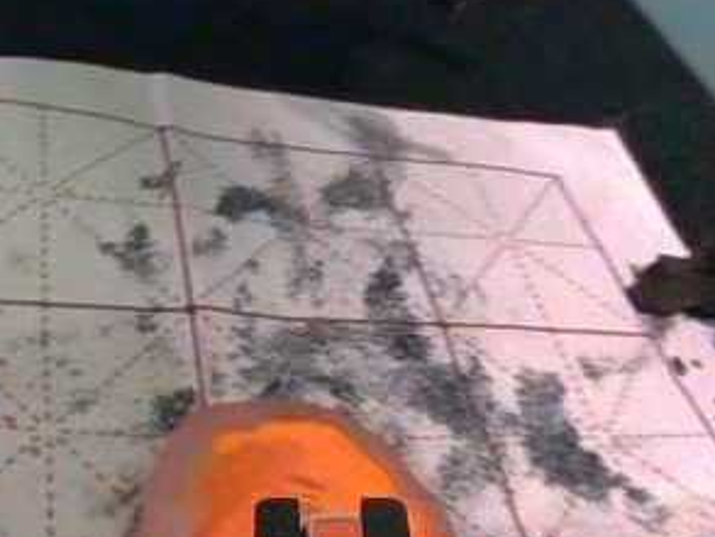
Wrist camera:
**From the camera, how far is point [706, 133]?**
55.1 cm

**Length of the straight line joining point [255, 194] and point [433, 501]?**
15.2 cm

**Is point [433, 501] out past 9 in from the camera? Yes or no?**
yes

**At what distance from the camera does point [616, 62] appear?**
58.2 cm

